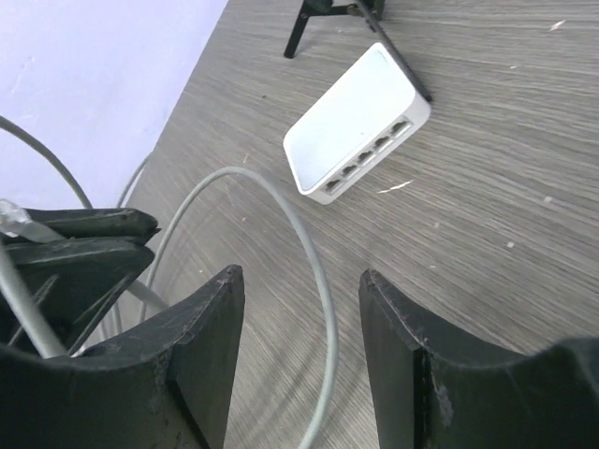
Compute the depth of point (500, 177) in camera coordinates. (Unit: inches) Just the number.
Answer:
8.3
distance camera point (50, 99)
(Unit: inches) Just the number.
Answer:
22.3
Relative to the camera, is point (250, 361) nearer than point (489, 166)? Return a boolean.
Answer:
False
Range to point (197, 124), in inches? Just the number.
Answer:
20.0
what is distance of point (542, 109) to the camera
(Unit: inches) Just the number.
Answer:
8.1
Let me know the depth of point (254, 362). (Unit: inches) Just the number.
Answer:
11.9
How far does point (250, 361) sit from point (500, 177), in inches? Just the number.
Answer:
8.5
